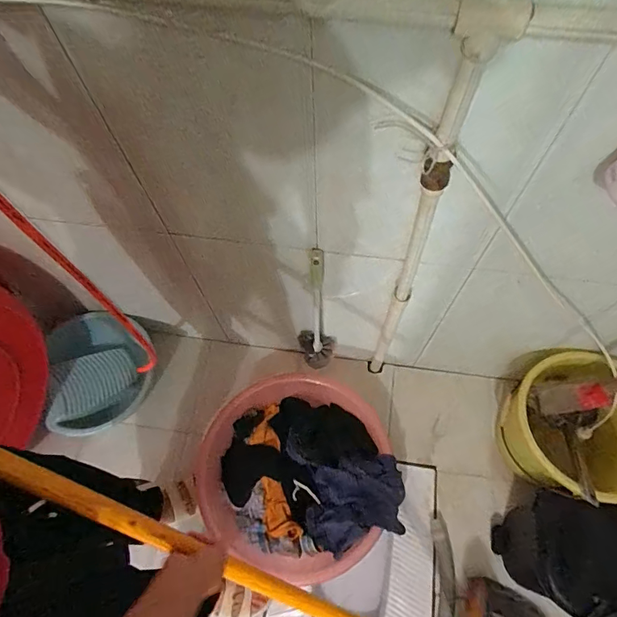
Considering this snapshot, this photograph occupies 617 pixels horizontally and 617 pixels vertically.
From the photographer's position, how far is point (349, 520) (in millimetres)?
1059

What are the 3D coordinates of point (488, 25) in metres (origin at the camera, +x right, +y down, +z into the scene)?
(0.165, -0.259, 0.381)

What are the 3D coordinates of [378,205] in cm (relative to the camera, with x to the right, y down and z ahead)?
(11.4, -16.6, 67.8)

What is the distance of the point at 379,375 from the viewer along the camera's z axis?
1.365 metres

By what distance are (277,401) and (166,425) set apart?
0.371 metres

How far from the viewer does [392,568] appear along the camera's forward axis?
1.144 m

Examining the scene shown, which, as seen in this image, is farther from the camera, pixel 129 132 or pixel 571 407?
pixel 571 407

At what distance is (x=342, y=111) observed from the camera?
1.750ft

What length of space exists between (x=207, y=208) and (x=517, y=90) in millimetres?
568

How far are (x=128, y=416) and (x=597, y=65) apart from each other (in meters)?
1.367

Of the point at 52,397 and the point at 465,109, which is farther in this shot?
the point at 52,397

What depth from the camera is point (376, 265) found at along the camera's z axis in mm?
832

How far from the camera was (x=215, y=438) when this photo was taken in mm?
1229

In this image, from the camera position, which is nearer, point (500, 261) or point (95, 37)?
point (95, 37)

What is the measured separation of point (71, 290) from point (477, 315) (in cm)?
115.6

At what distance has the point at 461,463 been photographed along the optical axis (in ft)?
4.026

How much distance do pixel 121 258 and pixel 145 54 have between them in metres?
0.603

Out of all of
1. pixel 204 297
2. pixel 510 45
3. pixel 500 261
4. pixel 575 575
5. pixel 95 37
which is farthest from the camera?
pixel 204 297

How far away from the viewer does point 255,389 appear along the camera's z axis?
1.212m

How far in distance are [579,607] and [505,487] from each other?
0.378m

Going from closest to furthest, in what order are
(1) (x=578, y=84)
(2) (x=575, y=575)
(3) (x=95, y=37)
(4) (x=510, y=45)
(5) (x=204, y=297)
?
(4) (x=510, y=45) → (1) (x=578, y=84) → (3) (x=95, y=37) → (2) (x=575, y=575) → (5) (x=204, y=297)

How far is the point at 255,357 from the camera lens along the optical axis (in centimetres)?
142.2

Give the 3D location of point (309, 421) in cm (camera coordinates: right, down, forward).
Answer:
(0.3, 33.3, 122.5)
